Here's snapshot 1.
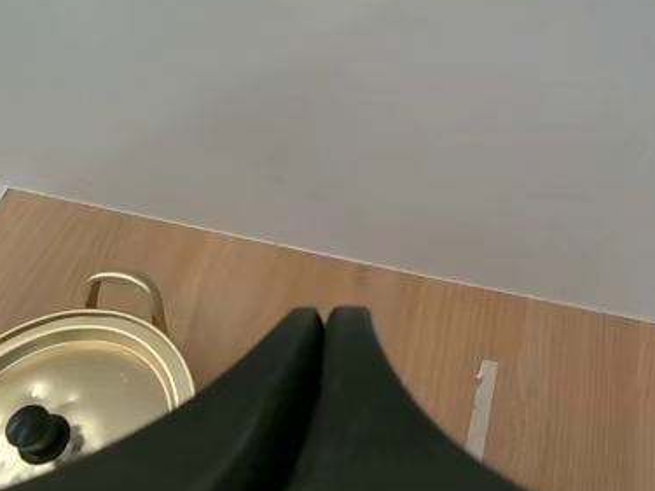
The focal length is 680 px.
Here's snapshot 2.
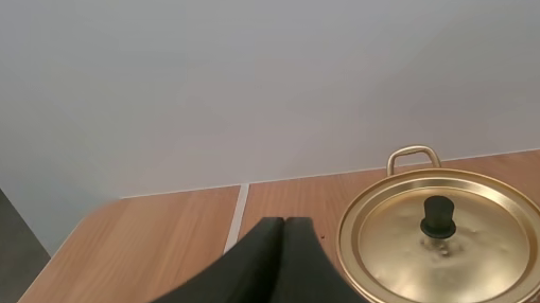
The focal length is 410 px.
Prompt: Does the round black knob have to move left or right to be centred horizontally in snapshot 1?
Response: Right.

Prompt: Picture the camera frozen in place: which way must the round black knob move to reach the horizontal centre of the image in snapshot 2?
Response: Left.

